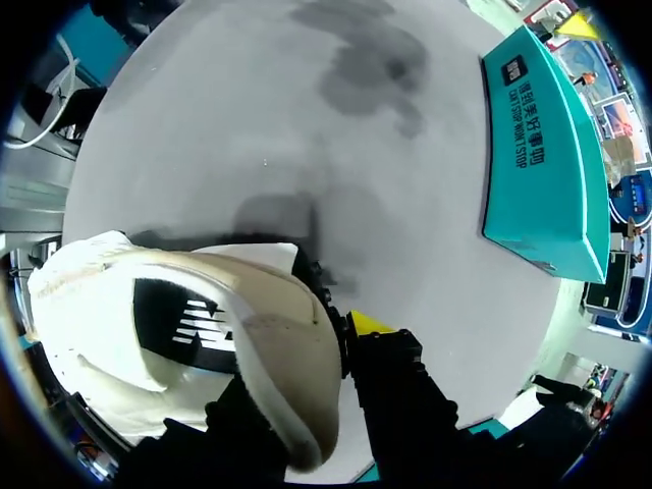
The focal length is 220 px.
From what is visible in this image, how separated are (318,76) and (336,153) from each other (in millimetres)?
99

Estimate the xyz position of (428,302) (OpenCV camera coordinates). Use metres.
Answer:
(0.105, 0.073, 0.209)

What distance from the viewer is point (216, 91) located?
17.6 centimetres

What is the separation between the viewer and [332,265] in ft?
0.639

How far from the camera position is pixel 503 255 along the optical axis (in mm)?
226

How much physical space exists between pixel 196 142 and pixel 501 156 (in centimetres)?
36.0

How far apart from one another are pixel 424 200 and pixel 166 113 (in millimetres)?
310

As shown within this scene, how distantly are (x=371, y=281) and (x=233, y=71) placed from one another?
278 millimetres

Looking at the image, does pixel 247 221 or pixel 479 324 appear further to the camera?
pixel 479 324

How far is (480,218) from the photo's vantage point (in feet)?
0.719

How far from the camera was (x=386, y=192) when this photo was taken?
0.661 feet

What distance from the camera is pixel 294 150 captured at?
18.9 cm

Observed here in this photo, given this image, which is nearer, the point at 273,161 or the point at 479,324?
the point at 273,161

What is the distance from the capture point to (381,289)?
201 millimetres

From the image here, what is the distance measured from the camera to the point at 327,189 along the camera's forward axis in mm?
194

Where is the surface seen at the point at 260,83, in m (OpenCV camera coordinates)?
(-0.076, -0.164, 0.183)

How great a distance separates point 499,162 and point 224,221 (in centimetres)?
32.5

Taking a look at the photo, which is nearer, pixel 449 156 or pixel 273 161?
pixel 273 161

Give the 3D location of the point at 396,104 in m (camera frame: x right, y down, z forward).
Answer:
(0.074, -0.147, 0.204)

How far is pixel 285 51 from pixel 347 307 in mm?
298

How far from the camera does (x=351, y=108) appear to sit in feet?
0.646
